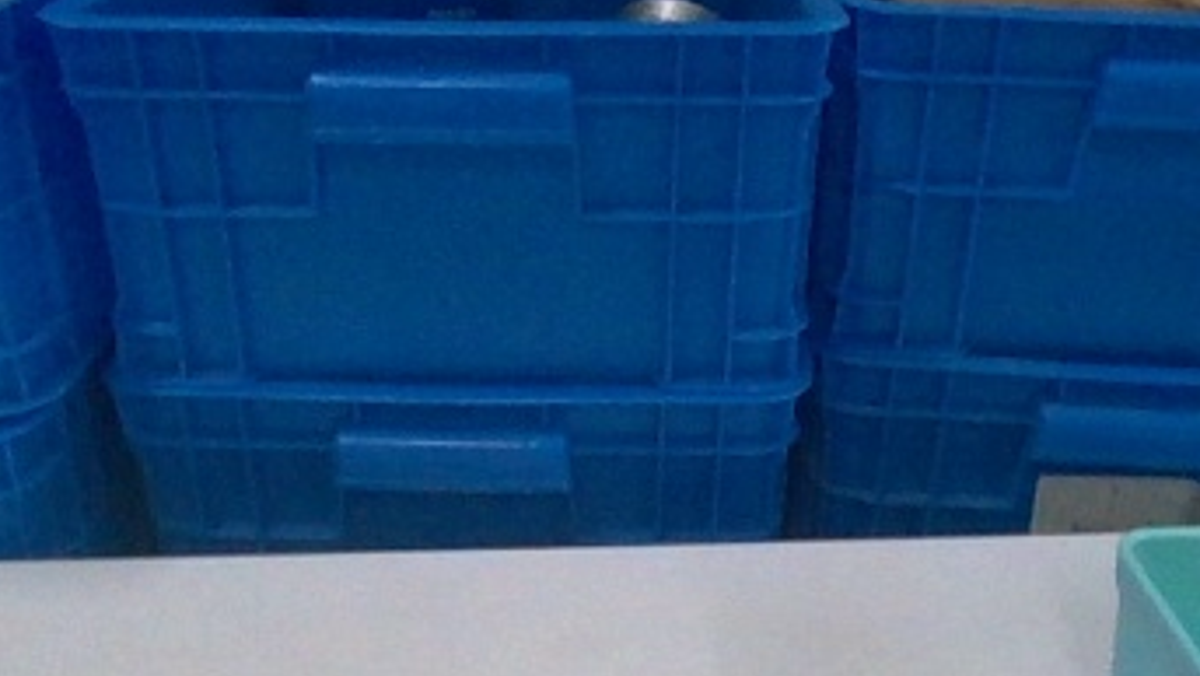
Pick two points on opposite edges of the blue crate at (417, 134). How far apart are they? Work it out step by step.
Physical size ≈ 28.6 cm
Endpoints: (89, 134), (813, 134)
Size in pixels = 813 - 89 = 724 px
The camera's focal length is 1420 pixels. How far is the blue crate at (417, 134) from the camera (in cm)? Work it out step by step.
Distance from the camera = focal length · physical size / size in pixels = 1420 · 28.6 / 724 = 56.1 cm
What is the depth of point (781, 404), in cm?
62.3
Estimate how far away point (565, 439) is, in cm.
61.7
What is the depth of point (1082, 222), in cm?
61.6
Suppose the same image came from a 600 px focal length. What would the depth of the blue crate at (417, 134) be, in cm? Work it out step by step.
Distance from the camera = focal length · physical size / size in pixels = 600 · 28.6 / 724 = 23.7 cm
